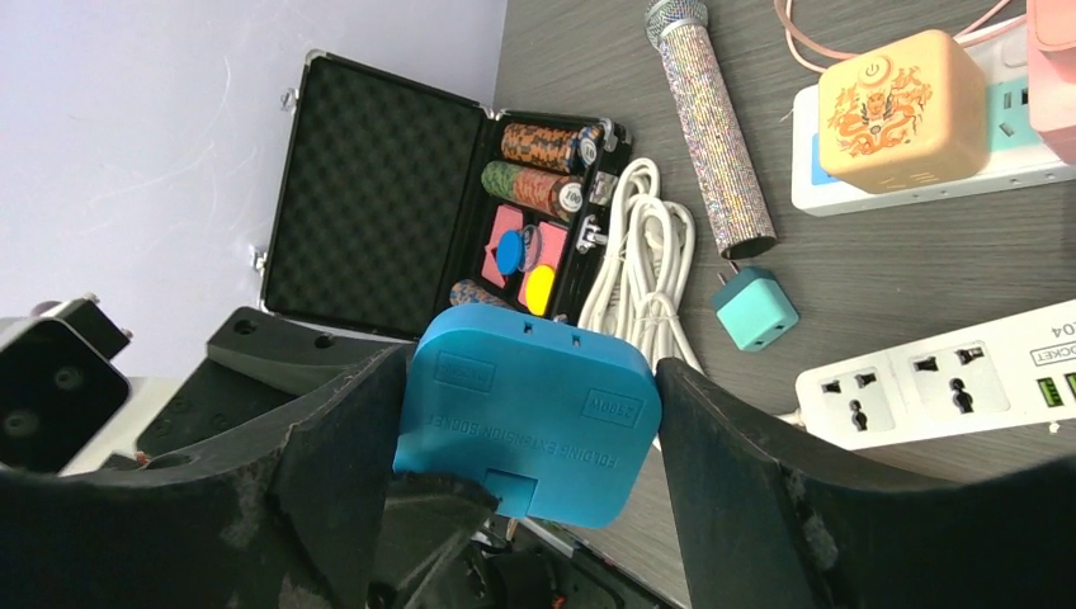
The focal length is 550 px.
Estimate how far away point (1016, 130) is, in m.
0.257
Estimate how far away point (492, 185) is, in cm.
60.5
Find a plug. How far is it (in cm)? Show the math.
Position in the image: (756, 314)
Endpoints: (732, 278), (774, 339)
Size in the image = sqrt((774 - 732)**2 + (339 - 278)**2) = 74 px
True size ~ 4.8 cm
Distance = focal length * true size / size in the image = 550 * 4.8 / 74 = 35.7 cm
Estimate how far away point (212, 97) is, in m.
0.588
